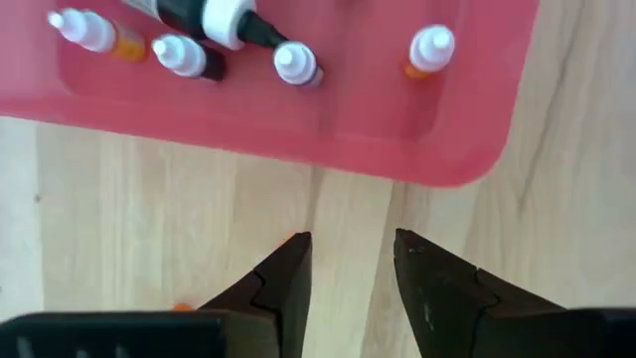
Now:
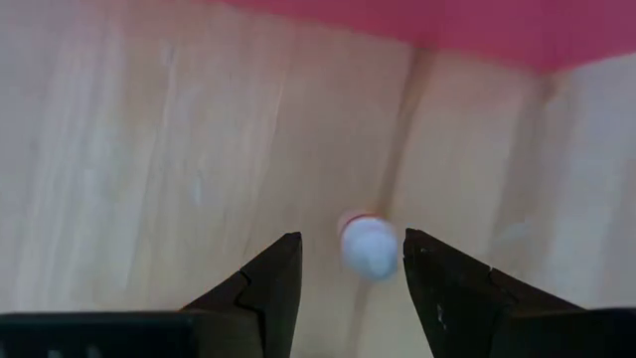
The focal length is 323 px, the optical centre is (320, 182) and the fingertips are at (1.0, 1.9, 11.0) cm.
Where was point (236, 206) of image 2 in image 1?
[217, 242]
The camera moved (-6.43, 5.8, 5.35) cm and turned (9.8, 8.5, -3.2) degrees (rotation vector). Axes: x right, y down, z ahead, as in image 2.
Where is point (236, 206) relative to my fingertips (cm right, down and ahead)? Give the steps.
Match in image 1: (217, 242)
Lens distortion: small
Corrected for the turn = (217, 242) rotated by (-9.8, -8.5, 3.2) degrees = (149, 300)
Disparity in y = 300 - 206 = 94 px
Pixels from centre = 300 - 182 = 118 px
Depth = (focal length * move down - pixels from centre * move ahead) / disparity = (323 * 5.8 - 118 * 5.35) / 94 = (1873.4 - 631.3) / 94 = 1242.1 / 94 = 13.2 cm
Right of the camera = (x - centre x) * depth / focal length = (236 - 320) * 13.2 / 323 = -3.4 cm
Down from the camera = (y - centre y) * depth / focal length = (206 - 182) * 13.2 / 323 = 1.0 cm
From the fingertips = (right, down, depth) - fingertips = (-3.4, 1.0, 13.2) - (1.0, 1.9, 11.0) = (-4.4, -0.9, 2.2) cm
Between the fingers? no
